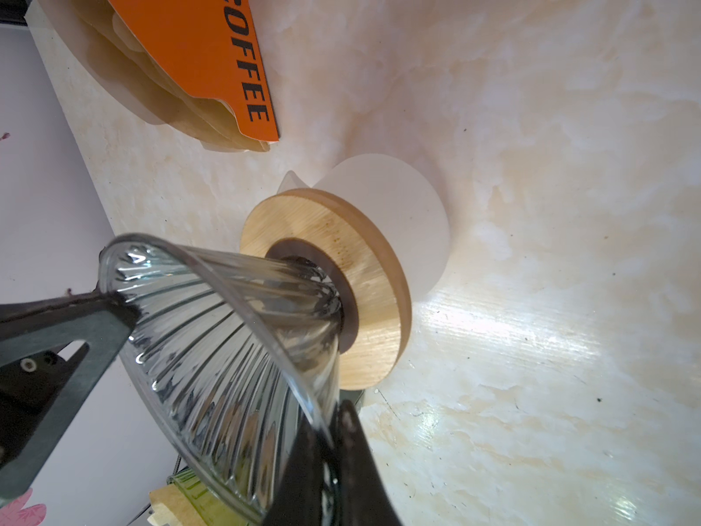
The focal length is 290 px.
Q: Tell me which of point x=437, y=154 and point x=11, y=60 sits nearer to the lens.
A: point x=437, y=154
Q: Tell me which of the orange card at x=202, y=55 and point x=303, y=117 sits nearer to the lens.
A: the orange card at x=202, y=55
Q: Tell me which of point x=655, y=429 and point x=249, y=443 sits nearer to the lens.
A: point x=249, y=443
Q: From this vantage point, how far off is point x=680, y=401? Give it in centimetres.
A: 16.9 centimeters
